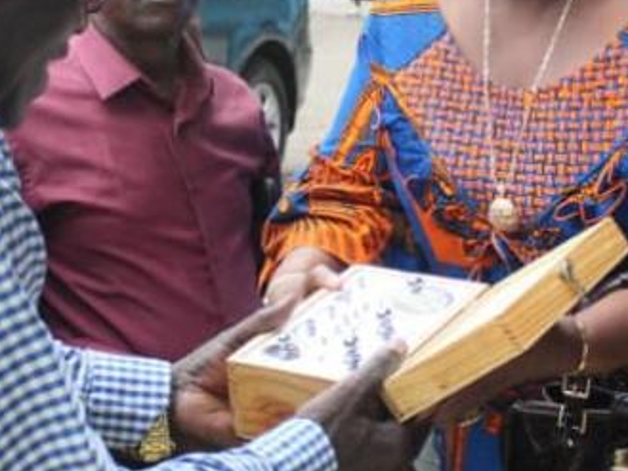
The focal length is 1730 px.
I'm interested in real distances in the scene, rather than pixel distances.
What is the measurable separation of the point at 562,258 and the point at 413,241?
65cm

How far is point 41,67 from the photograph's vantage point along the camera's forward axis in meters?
1.74

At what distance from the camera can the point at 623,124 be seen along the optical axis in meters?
2.38

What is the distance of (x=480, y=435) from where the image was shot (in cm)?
253

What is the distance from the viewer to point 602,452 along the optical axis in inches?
91.9

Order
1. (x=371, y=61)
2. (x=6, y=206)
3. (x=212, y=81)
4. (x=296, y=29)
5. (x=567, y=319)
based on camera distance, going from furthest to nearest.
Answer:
(x=296, y=29), (x=212, y=81), (x=371, y=61), (x=567, y=319), (x=6, y=206)

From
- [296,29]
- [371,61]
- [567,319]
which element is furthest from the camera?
[296,29]

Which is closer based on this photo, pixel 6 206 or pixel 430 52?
pixel 6 206

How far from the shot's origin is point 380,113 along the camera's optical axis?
2.60m

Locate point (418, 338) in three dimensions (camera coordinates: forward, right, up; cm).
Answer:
(204, 12, -12)

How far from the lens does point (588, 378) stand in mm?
2336

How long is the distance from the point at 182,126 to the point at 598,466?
1062 millimetres

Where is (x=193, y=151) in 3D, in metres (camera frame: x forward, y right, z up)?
(3.04, -0.21, 0.15)

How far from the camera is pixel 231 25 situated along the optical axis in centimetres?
909

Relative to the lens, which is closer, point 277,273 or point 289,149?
point 277,273

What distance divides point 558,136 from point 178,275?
2.73 ft

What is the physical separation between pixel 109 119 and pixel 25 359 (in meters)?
1.54

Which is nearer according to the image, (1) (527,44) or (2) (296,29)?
(1) (527,44)

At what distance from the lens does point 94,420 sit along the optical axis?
7.03ft

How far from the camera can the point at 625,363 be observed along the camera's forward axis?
7.38 feet

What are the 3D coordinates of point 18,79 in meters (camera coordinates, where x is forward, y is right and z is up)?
(1.71, -0.29, 0.16)

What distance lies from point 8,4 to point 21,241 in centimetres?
23

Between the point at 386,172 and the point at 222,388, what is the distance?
0.53 meters
